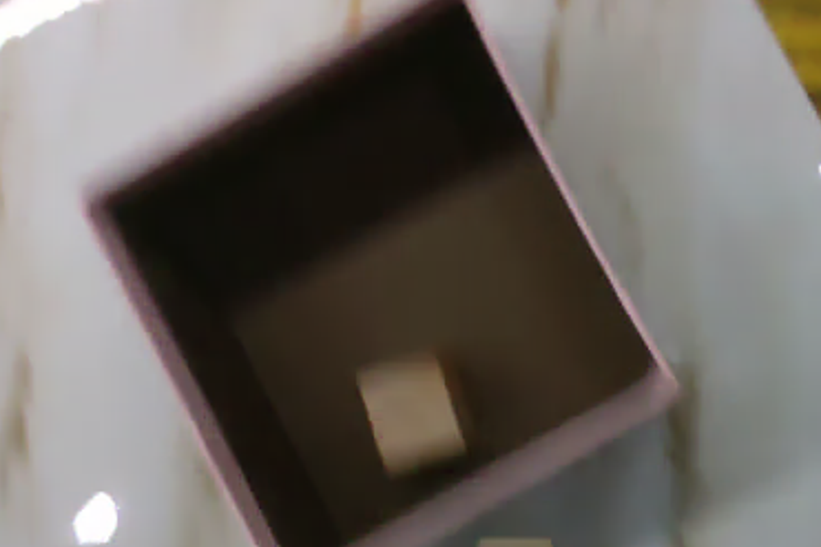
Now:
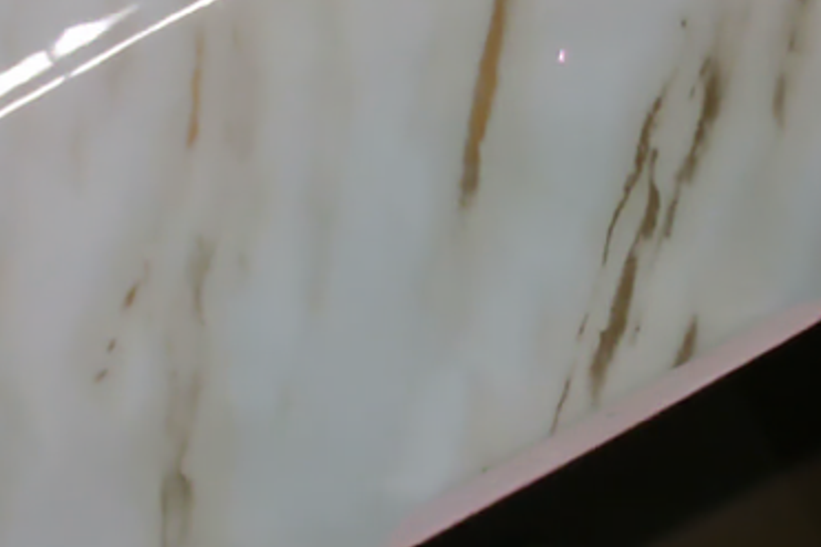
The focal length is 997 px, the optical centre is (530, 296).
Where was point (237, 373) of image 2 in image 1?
[39, 108]
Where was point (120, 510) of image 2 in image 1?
out of view
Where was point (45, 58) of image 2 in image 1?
out of view
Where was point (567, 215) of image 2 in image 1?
out of view
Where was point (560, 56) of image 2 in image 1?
out of view
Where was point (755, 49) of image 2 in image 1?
out of view
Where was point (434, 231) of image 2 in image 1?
out of view
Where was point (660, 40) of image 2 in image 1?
out of view
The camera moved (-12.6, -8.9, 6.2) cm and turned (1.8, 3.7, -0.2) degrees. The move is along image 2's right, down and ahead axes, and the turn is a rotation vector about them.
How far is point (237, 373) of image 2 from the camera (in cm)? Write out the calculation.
In image 1: (39, 108)
Lens distortion: small
Without the rotation = (39, 108) rotated by (-1.8, -3.7, 0.2) degrees = (-40, 132)
Shift in x = -40 - 237 = -277 px
Pixels from centre = -40 - 530 = -570 px
Depth = (focal length * move right - pixels from centre * move ahead) / shift = (997 * (-12.6) - (-570) * 6.2) / (-277) = (-12562.2 - (-3534)) / (-277) = -9028.2 / (-277) = 32.6 cm
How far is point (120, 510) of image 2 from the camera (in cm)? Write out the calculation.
In image 1: out of view, so can't triangulate
Depth by eye ≈ 32.8 cm
